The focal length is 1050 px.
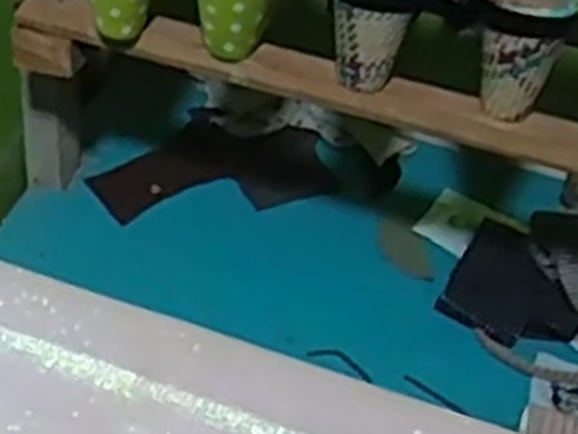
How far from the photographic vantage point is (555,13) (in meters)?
0.680

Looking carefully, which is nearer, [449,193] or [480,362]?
[480,362]

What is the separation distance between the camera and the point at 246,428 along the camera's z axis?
2.151 feet

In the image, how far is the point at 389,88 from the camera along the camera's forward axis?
2.404 ft

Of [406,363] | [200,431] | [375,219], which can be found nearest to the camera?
[200,431]

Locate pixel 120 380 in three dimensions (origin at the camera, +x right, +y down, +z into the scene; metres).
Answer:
(-0.107, 0.104, 0.661)

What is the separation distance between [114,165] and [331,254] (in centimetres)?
22.9

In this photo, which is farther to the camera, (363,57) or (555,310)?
(555,310)

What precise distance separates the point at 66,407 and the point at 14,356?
52 mm

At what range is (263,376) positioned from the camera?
684 millimetres

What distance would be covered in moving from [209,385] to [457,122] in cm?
24.5

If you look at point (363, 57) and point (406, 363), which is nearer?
point (363, 57)

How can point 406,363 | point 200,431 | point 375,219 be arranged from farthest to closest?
1. point 375,219
2. point 406,363
3. point 200,431

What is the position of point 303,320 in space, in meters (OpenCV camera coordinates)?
(0.012, 0.088, 0.897)

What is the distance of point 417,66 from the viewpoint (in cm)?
108.4

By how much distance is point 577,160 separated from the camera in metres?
0.722

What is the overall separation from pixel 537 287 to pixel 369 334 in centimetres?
15.3

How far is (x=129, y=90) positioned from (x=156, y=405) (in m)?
0.522

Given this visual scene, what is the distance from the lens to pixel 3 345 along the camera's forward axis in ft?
2.204

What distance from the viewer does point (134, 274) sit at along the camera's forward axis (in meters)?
0.922

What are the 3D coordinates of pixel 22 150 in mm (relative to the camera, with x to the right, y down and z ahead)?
(-255, -64, 994)

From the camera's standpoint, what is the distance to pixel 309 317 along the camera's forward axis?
90.1 cm

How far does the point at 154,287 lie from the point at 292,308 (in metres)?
0.121
